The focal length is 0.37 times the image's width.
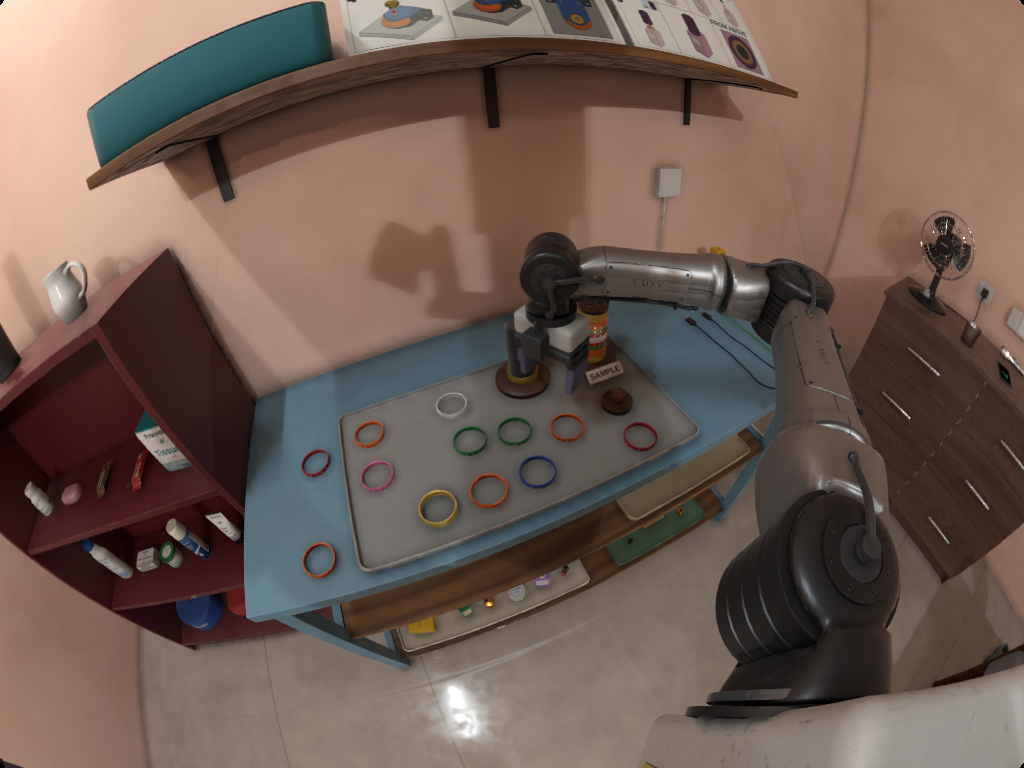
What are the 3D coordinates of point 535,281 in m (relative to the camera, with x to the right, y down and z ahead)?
(0.027, -0.120, 0.436)

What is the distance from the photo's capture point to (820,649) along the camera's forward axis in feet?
0.349

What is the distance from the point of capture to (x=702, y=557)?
1162 mm

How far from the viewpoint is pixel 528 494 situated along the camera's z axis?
1.856ft

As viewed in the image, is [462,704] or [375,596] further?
[462,704]

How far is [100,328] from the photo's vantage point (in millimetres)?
293

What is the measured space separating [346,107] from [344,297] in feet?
1.289

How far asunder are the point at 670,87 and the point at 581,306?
2.112 ft

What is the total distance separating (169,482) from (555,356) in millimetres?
797

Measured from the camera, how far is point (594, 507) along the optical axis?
0.561m

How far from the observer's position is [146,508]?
0.496 meters

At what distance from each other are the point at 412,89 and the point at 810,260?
1.818m

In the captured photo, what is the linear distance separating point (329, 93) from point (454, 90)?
23.2cm

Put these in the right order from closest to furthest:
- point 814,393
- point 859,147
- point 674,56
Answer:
point 814,393 → point 674,56 → point 859,147

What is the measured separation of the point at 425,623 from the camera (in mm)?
969

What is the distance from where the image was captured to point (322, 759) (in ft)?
2.259

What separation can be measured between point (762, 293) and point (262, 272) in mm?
850

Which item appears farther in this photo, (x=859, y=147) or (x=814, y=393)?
(x=859, y=147)

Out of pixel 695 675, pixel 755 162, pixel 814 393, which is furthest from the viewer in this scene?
pixel 755 162

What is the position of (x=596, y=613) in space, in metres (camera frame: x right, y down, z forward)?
(0.275, 0.746, 1.074)

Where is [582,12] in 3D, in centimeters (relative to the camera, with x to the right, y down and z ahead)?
(11.1, -58.4, 39.4)

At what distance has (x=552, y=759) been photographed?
0.726m

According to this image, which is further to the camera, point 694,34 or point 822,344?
point 694,34
